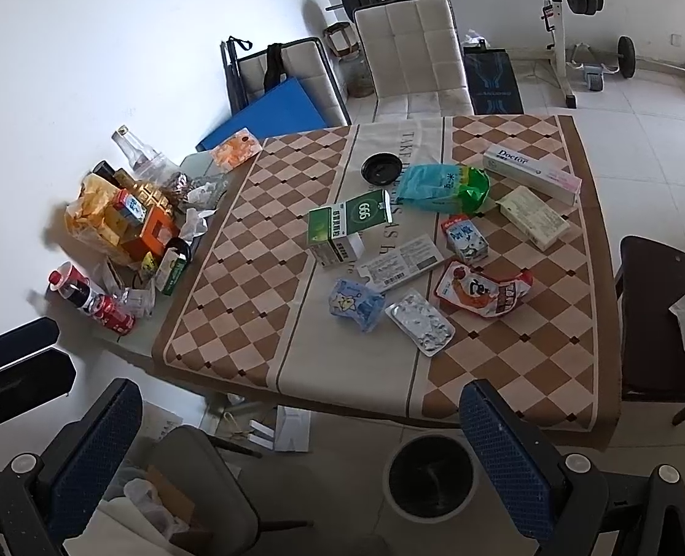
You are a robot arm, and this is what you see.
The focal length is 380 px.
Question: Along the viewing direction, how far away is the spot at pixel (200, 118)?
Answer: 1231mm

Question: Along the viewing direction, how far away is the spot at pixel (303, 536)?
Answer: 1068mm

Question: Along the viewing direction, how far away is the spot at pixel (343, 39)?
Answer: 2093mm

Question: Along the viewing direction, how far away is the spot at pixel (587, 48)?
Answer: 1904mm

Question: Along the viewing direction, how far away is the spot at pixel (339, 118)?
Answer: 1432mm

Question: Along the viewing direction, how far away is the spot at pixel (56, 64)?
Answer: 661mm

